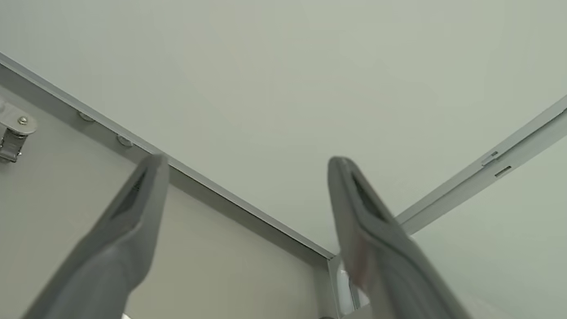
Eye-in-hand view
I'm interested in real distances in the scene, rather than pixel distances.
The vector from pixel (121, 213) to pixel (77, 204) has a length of 68.9 cm.
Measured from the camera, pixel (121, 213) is 8.9 cm away.
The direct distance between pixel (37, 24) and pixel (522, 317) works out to 143.0 cm.
